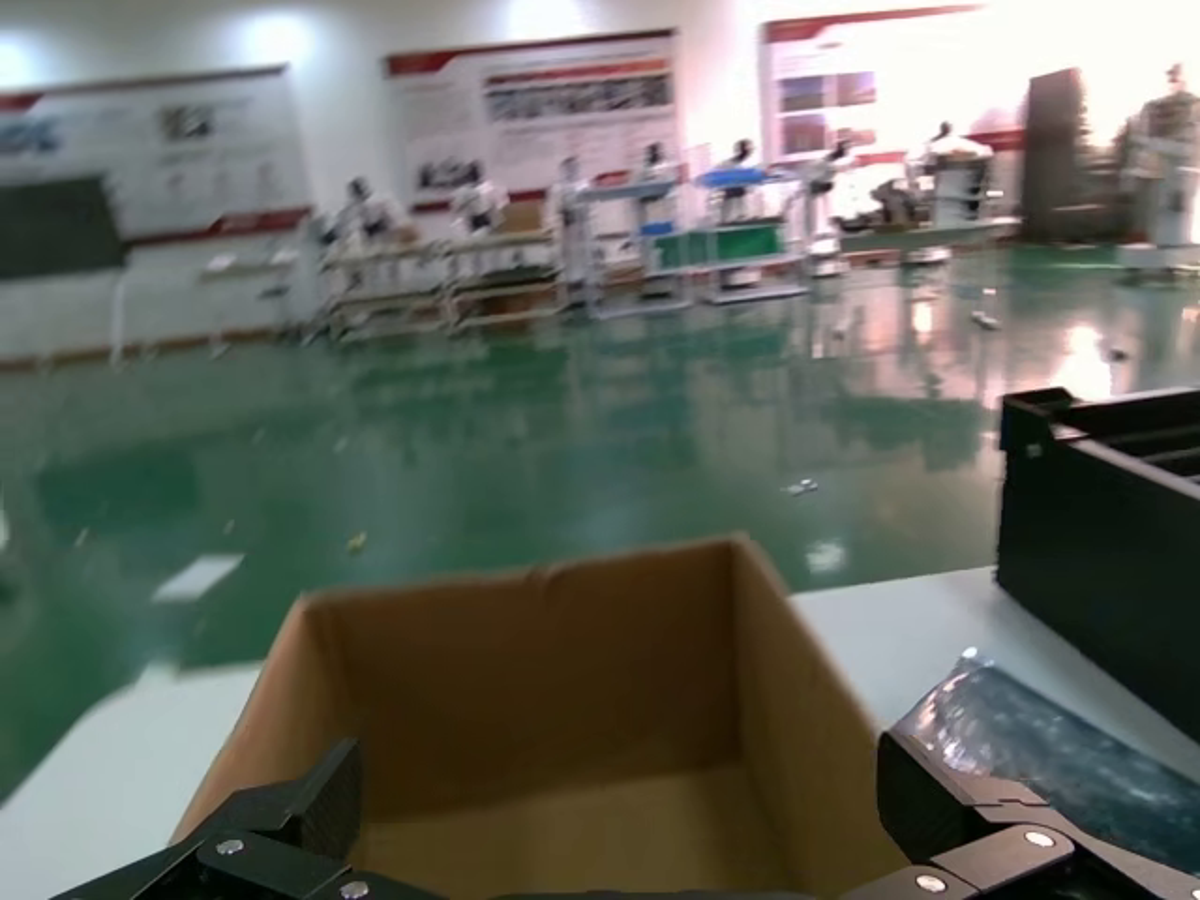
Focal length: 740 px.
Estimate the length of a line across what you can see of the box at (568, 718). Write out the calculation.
Physical size ≈ 26.0 cm
Edge pixels: (240, 718), (870, 718)
Apparent size = 870 - 240 = 630 px
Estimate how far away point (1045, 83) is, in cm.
636.6
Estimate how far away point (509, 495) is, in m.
3.266
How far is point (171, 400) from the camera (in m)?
5.328
